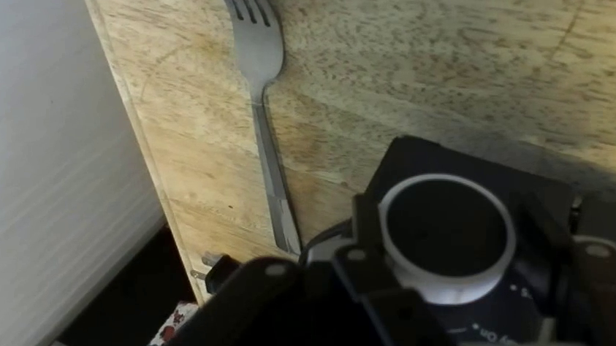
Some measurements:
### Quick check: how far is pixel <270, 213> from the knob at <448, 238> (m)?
Roughly 0.194 meters

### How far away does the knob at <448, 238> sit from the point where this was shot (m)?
Roughly 0.159 meters

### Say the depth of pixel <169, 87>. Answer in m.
Roughly 0.307 meters

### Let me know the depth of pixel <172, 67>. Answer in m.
Roughly 0.293 meters

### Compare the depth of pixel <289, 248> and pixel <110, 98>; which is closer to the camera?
Pixel <289, 248>

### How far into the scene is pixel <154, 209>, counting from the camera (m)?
Roughly 2.118 meters

